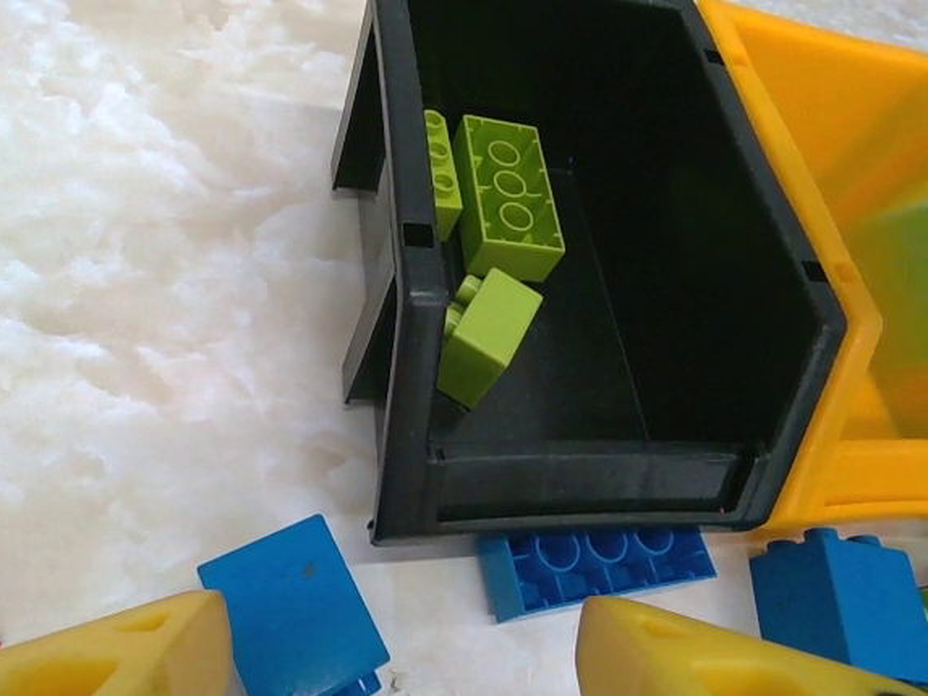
(1) If the blue lego at pixel (306, 640) slides right in the image, does the sideways gap between it and the lime green brick at pixel (491, 314) get smaller?
Solution: yes
(2) The black container at pixel (659, 389) would end up on which side, left or right, if the picture were turned through 360°?
Solution: right
